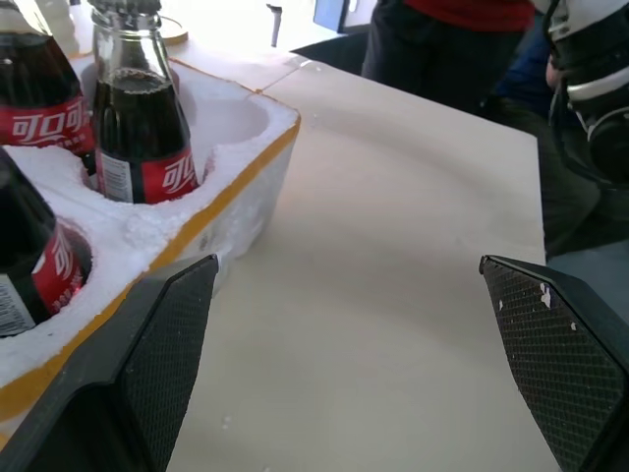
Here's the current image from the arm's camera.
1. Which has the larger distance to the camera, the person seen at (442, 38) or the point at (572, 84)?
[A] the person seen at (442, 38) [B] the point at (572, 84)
A
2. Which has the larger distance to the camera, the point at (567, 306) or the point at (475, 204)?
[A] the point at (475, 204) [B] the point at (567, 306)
A
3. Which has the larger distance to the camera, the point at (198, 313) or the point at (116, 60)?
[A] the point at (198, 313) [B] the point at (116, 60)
B
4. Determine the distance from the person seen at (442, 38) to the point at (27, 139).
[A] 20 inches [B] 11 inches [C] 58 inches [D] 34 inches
D
